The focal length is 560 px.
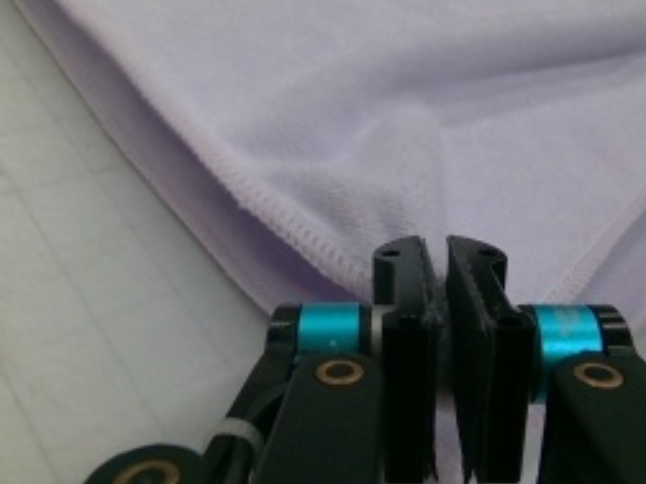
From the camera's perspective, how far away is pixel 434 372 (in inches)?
3.07

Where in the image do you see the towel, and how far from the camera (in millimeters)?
(414,67), 217 millimeters

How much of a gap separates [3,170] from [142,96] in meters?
0.045

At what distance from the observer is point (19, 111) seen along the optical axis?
0.176m

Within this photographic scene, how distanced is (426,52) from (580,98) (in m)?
0.087

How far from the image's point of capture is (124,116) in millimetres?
178

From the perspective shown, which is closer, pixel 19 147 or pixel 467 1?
pixel 19 147

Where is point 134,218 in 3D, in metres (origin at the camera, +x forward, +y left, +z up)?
(0.158, 0.051, 0.006)

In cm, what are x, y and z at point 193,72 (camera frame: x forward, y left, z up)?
(19.5, 4.3, 5.7)

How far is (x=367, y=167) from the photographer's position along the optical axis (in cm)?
17.7

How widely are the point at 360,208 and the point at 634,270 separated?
117 mm

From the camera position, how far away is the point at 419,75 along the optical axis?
21.9 cm

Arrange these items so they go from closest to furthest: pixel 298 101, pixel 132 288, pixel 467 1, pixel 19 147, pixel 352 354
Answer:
pixel 352 354 → pixel 132 288 → pixel 19 147 → pixel 298 101 → pixel 467 1

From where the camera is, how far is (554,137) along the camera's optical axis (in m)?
0.226

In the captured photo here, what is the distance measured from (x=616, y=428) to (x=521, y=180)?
155 millimetres

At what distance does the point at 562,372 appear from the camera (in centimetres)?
6.8

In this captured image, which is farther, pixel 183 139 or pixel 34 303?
pixel 183 139

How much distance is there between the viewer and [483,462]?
7.7 cm
